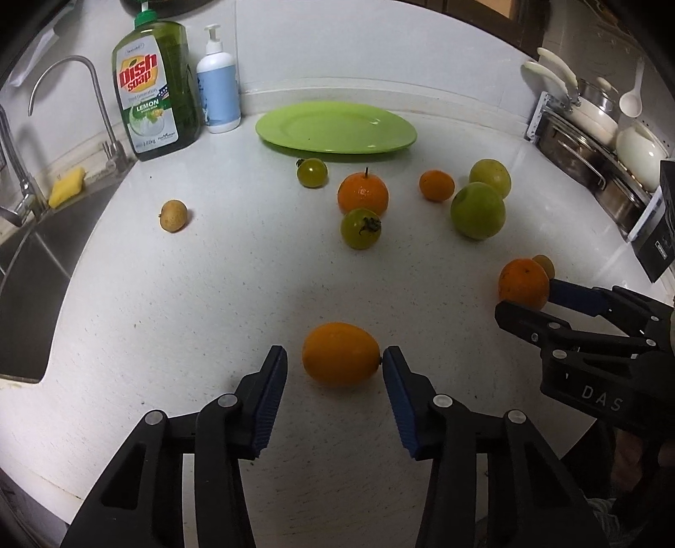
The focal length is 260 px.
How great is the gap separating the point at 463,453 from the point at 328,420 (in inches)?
3.23

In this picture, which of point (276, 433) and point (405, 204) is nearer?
point (276, 433)

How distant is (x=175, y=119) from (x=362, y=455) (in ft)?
1.396

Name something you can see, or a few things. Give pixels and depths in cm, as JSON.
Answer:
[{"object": "small orange", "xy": [340, 353], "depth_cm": 11.2}]

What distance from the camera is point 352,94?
38.5 centimetres

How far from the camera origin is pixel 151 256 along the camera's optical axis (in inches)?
6.99

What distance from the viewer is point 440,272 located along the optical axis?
0.181m

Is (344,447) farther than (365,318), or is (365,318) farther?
(365,318)

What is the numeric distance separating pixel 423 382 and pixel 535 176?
47.3 cm

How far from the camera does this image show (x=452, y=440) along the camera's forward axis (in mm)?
57

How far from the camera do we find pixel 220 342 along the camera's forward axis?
0.465 ft

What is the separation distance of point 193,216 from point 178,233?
0.92 inches

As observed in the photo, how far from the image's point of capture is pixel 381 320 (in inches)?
6.15

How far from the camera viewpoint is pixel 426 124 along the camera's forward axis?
0.388 m

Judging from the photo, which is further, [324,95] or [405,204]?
[324,95]

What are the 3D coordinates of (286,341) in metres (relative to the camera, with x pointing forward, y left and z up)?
(0.145, 0.028, -0.032)

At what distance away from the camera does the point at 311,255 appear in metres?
0.184

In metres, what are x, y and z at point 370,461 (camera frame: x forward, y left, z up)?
(0.108, -0.018, -0.088)
